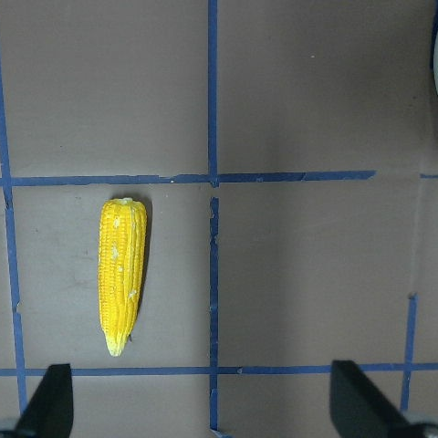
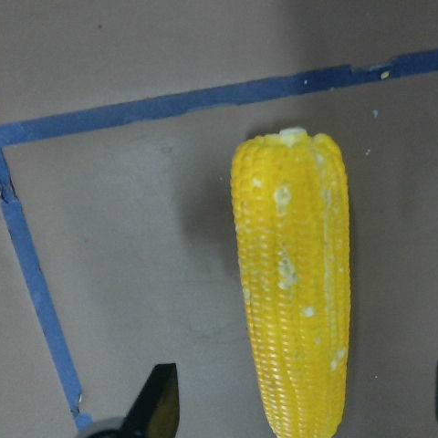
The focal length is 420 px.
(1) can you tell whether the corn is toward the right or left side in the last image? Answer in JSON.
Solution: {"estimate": "right"}
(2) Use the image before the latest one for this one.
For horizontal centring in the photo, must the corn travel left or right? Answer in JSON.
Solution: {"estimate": "right"}
